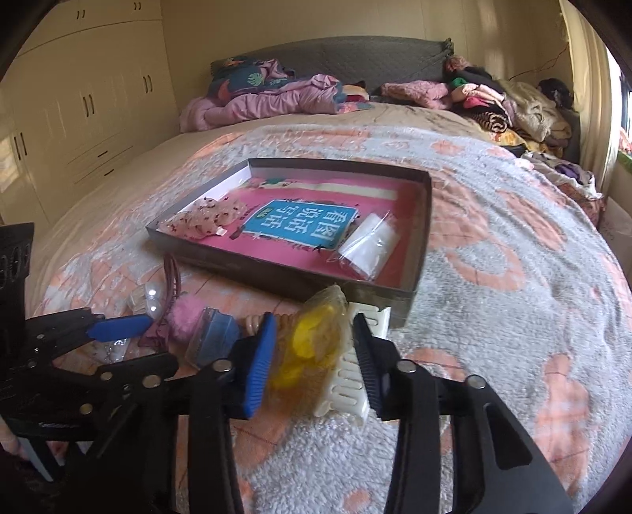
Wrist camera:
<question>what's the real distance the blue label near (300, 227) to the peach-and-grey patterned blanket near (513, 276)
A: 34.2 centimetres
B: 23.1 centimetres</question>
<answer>B</answer>
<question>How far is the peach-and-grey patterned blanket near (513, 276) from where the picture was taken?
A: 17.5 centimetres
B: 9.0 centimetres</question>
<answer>A</answer>
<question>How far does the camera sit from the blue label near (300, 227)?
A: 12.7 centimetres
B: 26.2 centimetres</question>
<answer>B</answer>
